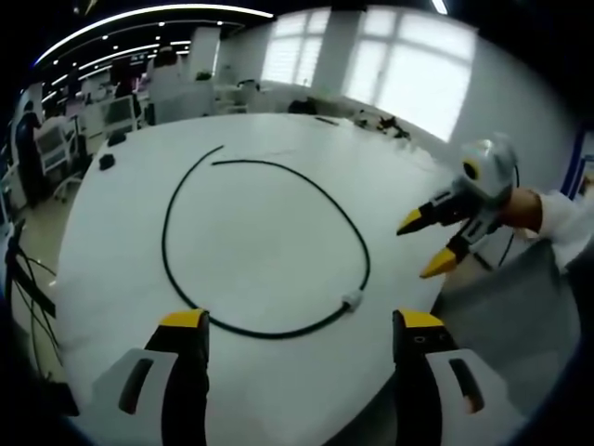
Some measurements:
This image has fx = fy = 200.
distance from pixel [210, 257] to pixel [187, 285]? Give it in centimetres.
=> ~5.5 centimetres
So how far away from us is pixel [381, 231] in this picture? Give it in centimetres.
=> The camera is 39.2 centimetres from pixel [381, 231].
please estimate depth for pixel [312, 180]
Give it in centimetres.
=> Pixel [312, 180] sits about 49.3 centimetres away.
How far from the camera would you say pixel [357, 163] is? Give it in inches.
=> The camera is 26.9 inches from pixel [357, 163].
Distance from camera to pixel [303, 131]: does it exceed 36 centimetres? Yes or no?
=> yes
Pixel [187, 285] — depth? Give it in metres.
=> I'd estimate 0.217 metres.
